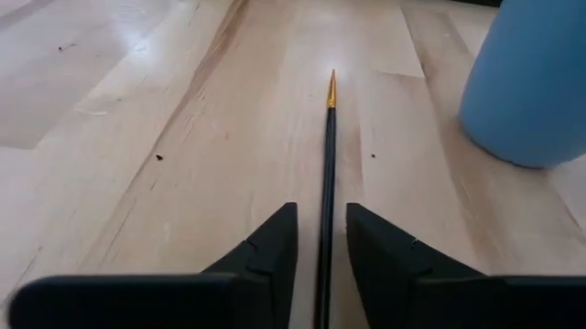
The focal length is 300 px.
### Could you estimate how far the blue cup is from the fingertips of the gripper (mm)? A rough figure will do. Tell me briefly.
Roughly 103 mm.

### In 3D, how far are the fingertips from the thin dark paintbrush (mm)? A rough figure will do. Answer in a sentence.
Distance is 15 mm.

